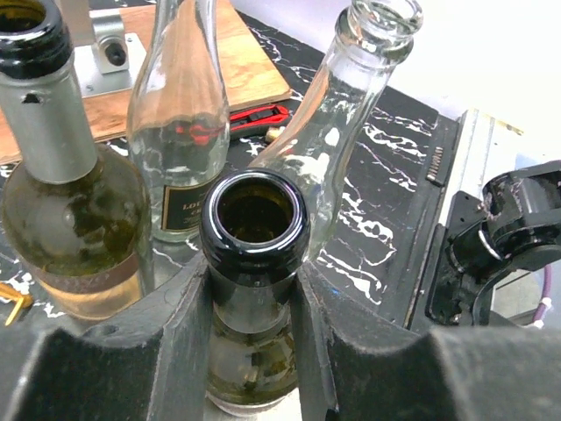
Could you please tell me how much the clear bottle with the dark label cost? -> Sorry, the photo can't tell.
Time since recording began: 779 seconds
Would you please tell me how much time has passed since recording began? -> It has been 779 seconds since recording began.
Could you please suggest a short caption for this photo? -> Gripper among glass bottles
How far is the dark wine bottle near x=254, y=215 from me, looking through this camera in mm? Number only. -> 119
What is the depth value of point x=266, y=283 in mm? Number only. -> 109
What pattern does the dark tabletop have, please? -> White marble-like veining
